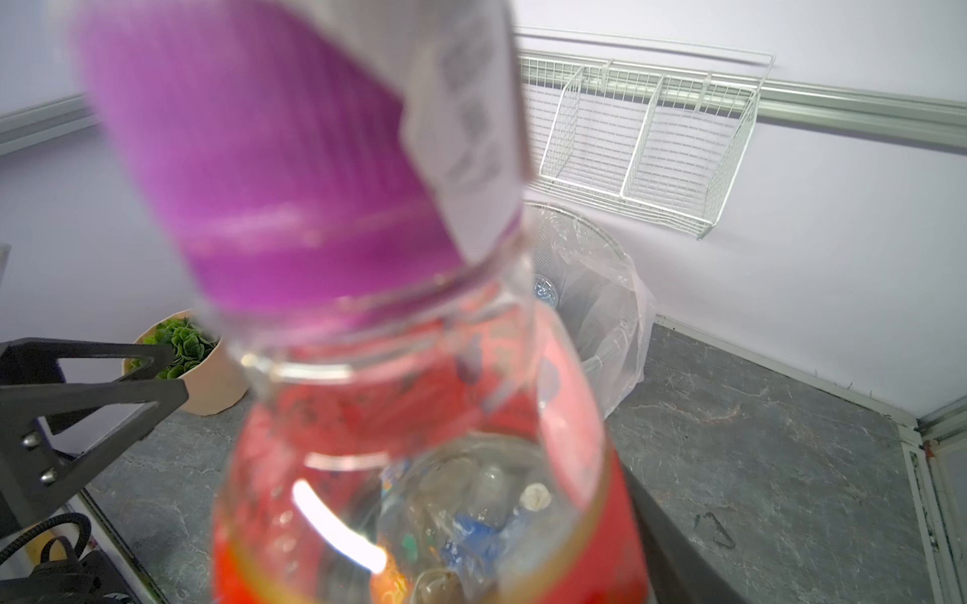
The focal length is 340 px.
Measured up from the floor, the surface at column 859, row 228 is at 25 centimetres.
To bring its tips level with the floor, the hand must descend 44 centimetres.
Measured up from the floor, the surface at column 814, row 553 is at 0 centimetres.
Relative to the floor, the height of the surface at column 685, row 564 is 46 centimetres.
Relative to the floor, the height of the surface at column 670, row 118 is 34 centimetres.
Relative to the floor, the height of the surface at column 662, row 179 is 26 centimetres.
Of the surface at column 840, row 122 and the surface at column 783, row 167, the surface at column 783, row 167 is lower.
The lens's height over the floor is 54 centimetres.
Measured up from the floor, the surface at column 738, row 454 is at 0 centimetres.
